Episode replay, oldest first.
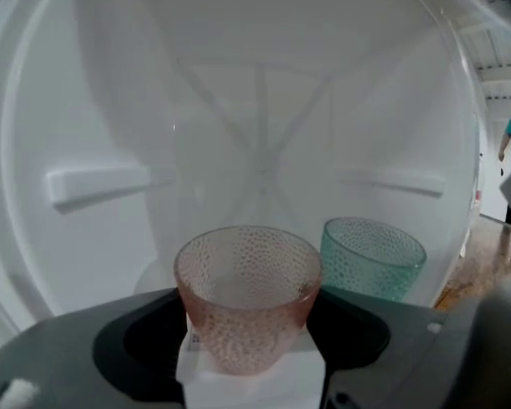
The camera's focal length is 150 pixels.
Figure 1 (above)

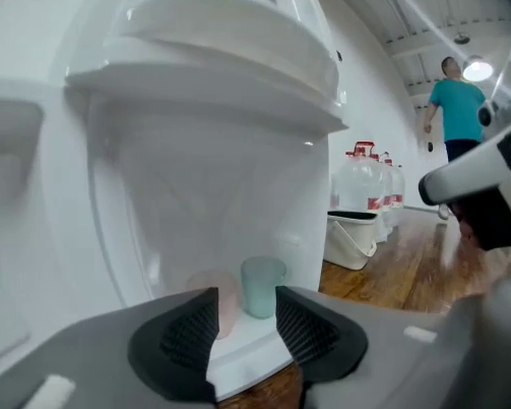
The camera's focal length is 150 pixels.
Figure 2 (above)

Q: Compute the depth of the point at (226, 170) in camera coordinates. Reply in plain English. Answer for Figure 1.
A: The camera depth at the point at (226, 170) is 17.7 cm.
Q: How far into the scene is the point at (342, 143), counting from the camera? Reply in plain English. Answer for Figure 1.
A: From the look of it, the point at (342, 143) is 18.5 cm from the camera.
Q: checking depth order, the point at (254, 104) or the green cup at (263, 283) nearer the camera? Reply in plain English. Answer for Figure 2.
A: Between the point at (254, 104) and the green cup at (263, 283), the lens is nearest to the point at (254, 104).
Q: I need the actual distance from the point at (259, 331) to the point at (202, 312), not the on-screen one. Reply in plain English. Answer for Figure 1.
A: The real-world distance between the point at (259, 331) and the point at (202, 312) is approximately 2.7 cm.
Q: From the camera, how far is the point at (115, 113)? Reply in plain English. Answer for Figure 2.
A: The point at (115, 113) appears at a camera distance of 8.8 cm.
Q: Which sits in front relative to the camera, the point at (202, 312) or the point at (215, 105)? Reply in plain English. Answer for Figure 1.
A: Comparing the point at (202, 312) and the point at (215, 105), the smaller distance from the camera belongs to the point at (202, 312).
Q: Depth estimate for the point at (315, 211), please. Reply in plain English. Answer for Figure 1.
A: The distance between the camera and the point at (315, 211) comes out to 21.2 cm.
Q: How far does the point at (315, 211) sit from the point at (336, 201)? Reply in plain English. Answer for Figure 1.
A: distance from the point at (336, 201) to the point at (315, 211) is roughly 3.2 cm
